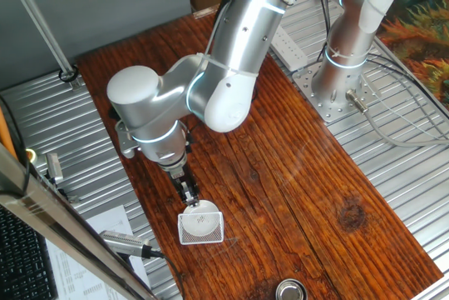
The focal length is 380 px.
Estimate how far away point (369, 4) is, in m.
0.903
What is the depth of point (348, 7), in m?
0.952
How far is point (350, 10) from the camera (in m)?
0.954
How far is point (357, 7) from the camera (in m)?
0.927
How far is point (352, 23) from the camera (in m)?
0.983
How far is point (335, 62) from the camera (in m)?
1.109
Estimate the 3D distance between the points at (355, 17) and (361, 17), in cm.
1.9
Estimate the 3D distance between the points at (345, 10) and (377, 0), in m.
0.093
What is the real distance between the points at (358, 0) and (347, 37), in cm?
12.4
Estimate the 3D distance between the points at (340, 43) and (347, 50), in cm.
2.6
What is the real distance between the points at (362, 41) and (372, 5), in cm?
13.2
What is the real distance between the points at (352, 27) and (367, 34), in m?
0.050
